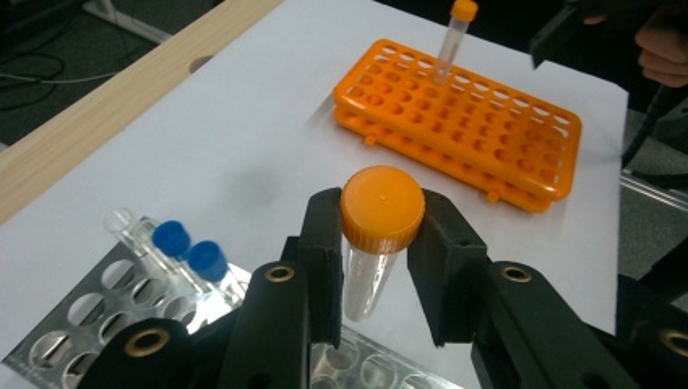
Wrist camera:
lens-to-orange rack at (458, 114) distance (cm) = 35.5
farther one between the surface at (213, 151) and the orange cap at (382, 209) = surface at (213, 151)
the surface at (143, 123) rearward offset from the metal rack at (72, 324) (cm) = 18.0
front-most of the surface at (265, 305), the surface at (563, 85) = surface at (265, 305)
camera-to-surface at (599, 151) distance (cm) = 41.1
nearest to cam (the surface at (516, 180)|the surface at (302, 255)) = surface at (302, 255)
